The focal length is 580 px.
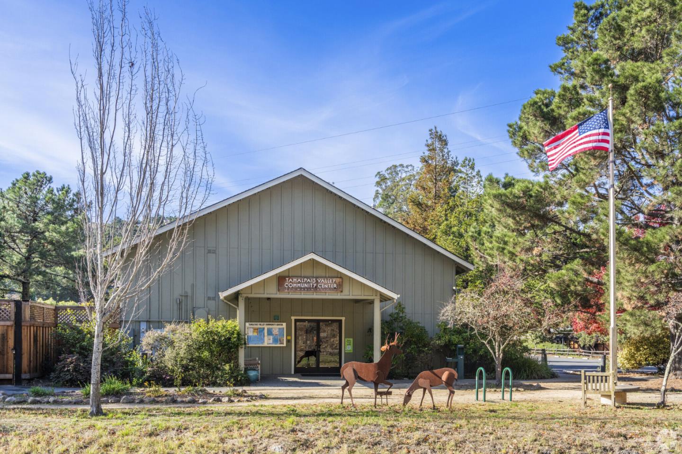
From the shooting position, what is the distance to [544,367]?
21266mm

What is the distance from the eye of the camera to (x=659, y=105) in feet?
57.8

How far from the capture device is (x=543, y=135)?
21.4 m

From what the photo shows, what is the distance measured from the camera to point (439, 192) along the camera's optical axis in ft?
153

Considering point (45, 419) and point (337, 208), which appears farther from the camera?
point (337, 208)

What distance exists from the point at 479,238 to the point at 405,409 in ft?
59.5

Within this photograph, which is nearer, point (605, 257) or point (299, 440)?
point (299, 440)

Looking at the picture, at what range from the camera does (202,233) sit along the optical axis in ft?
68.2

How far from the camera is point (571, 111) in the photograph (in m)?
20.7

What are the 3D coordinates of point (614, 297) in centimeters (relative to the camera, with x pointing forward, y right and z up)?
(1405, 664, -170)

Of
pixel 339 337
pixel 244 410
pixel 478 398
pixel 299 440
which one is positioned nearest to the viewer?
pixel 299 440

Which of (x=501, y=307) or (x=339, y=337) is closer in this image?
(x=501, y=307)

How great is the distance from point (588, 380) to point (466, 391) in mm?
3467

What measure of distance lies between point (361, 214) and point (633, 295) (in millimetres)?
9563

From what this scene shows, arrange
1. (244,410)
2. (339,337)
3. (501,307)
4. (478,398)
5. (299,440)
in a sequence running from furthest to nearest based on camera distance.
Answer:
1. (339,337)
2. (501,307)
3. (478,398)
4. (244,410)
5. (299,440)

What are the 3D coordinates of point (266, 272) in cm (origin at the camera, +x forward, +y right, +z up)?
(1864, -240, -148)

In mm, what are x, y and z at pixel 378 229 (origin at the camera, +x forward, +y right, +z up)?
(22016, 1431, -108)

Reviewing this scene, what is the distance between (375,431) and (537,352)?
27681mm

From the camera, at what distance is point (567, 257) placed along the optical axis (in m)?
21.9

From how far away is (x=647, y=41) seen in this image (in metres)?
19.6

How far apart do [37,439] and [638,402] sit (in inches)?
518

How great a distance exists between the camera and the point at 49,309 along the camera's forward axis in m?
18.6

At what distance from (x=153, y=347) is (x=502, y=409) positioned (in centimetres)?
1010
